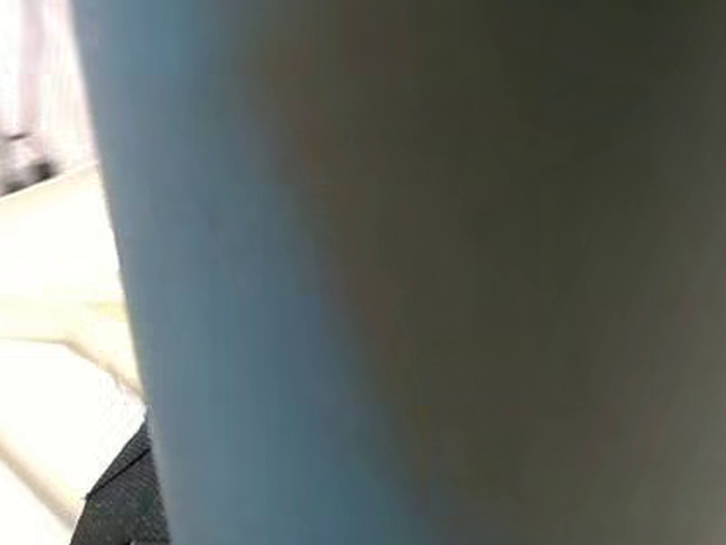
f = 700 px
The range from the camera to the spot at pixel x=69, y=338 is 13 in.
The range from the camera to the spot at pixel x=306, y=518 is 2 in.
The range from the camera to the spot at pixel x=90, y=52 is 2 in.
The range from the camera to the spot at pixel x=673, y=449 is 2 in.
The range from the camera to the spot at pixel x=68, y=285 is 13 in.
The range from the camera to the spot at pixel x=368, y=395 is 2 in.
